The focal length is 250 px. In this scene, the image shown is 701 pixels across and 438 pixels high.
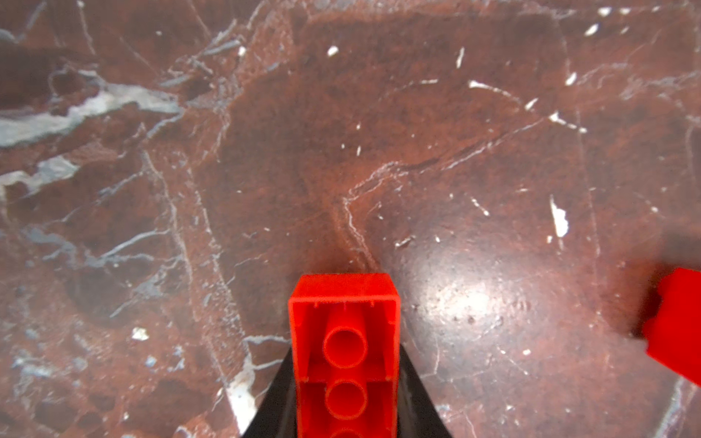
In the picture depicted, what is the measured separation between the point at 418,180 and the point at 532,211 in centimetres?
4.3

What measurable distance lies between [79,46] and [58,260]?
0.243ft

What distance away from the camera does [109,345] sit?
0.328ft

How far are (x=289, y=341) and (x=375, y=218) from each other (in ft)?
0.188

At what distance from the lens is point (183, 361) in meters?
0.101

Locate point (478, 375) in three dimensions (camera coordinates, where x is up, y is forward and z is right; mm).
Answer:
(-58, 99, 51)

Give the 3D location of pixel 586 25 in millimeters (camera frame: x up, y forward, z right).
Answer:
(59, 81, 77)

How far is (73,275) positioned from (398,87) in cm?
14.0

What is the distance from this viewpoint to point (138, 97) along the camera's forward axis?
0.086 metres

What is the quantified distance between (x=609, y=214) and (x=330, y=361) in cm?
10.8

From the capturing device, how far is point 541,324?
0.096m

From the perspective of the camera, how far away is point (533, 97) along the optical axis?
8.5 cm

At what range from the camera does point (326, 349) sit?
0.240 ft

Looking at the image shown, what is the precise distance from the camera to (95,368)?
0.102 metres

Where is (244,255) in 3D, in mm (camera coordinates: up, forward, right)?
(-13, 94, -40)

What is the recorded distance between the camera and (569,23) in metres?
0.081

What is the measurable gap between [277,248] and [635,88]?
0.438 feet

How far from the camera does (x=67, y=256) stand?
9.5cm
